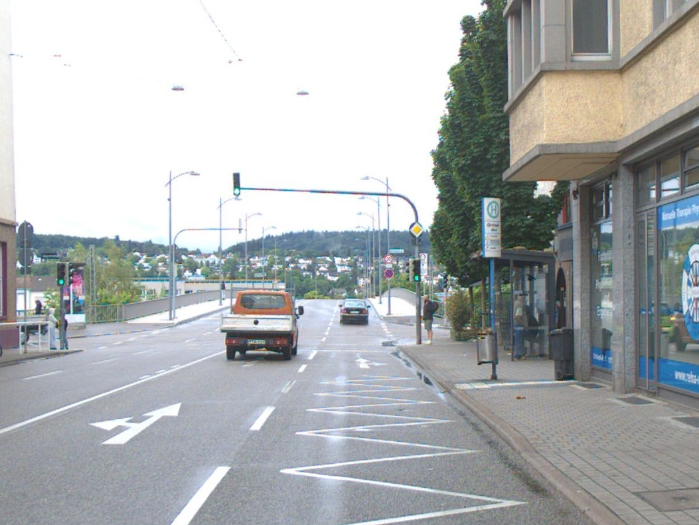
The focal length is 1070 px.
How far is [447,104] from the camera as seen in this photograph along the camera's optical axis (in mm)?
33467

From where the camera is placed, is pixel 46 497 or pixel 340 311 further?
pixel 340 311

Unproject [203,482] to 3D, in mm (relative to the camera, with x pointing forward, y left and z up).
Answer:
(9370, 1279, -1832)

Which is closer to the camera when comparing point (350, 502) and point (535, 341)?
point (350, 502)

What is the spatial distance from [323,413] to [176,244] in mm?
52993

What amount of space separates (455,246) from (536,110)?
77.9ft

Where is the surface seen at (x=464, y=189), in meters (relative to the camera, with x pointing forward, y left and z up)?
(38.21, -4.09, 2.49)

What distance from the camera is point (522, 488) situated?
917 cm

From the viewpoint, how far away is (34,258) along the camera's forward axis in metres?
36.2

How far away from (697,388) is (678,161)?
16.1 ft

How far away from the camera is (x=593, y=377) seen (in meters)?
19.5

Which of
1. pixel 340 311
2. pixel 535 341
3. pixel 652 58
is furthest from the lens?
pixel 340 311

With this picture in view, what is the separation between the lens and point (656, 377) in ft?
51.6

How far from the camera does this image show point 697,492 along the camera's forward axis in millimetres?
8319

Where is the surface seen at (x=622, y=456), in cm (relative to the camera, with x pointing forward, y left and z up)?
(1044, -270, -181)

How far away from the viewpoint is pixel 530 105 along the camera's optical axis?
1824 centimetres

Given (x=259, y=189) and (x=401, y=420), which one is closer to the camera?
(x=401, y=420)

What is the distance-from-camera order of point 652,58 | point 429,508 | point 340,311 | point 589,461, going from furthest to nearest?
point 340,311, point 652,58, point 589,461, point 429,508

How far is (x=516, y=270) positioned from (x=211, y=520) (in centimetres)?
2640

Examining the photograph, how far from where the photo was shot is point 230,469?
33.1 ft

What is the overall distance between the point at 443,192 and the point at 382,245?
31.9 metres

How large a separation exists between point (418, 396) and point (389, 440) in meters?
6.48

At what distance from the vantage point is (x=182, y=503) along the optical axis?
27.7 feet
